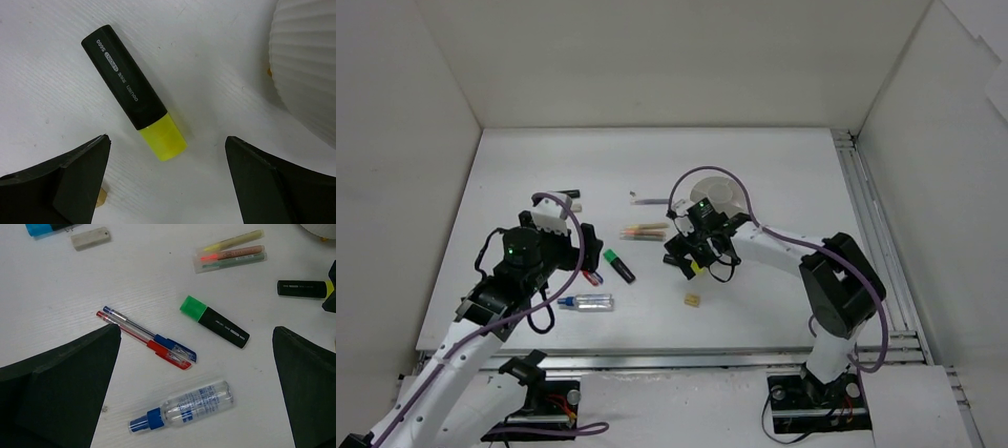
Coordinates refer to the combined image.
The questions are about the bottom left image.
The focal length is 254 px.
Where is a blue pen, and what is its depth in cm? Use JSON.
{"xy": [169, 344], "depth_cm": 34.4}
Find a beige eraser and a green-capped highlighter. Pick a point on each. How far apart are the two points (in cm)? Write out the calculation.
Beige eraser: at (90, 239), depth: about 37.8 cm
Green-capped highlighter: at (214, 322), depth: about 35.3 cm
Offset across the image: about 22.3 cm
Depth offset = 37.8 - 35.3 = 2.5 cm
Total distance = sqrt(offset across the image^2 + depth offset^2) = sqrt(22.3^2 + 2.5^2) = 22.4 cm
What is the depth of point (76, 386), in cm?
10.1
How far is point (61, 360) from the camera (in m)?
0.092
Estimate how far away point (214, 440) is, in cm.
32.0
